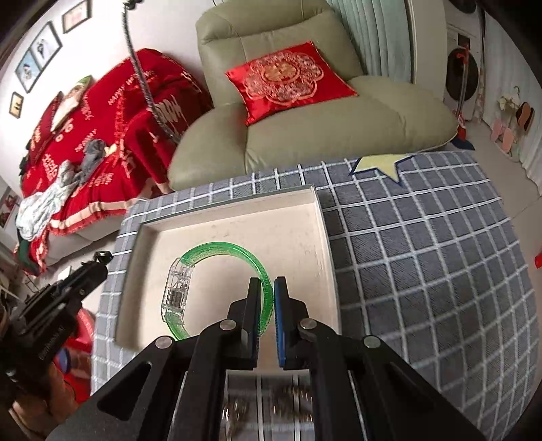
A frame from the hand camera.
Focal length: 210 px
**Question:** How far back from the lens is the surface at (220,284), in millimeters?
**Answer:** It's 248 millimeters away.

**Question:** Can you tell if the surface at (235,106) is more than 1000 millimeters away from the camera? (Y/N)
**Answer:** N.

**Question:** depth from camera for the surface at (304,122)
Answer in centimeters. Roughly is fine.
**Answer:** It's about 54 centimeters away.

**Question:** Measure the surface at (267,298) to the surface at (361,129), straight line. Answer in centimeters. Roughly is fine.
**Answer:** Best guess: 54 centimeters.

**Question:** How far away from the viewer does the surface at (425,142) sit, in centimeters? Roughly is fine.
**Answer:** I'd say 43 centimeters.

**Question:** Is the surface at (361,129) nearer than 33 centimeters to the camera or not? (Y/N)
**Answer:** N.

